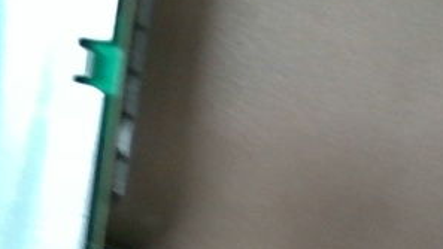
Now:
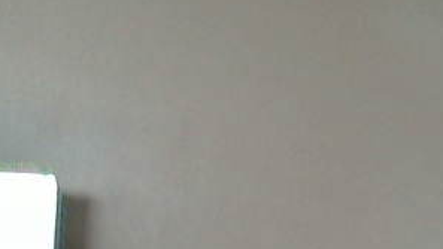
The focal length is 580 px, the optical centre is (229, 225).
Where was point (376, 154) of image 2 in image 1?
out of view
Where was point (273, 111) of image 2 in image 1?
out of view
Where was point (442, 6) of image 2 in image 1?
out of view
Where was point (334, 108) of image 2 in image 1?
out of view
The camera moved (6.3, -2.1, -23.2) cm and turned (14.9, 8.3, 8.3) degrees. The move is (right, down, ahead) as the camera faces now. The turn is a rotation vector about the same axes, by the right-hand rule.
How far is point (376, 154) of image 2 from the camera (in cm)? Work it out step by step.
In image 1: out of view, so can't triangulate
Depth: about 36.6 cm
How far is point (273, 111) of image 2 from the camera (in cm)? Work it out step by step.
In image 1: out of view, so can't triangulate
Depth: about 37.1 cm
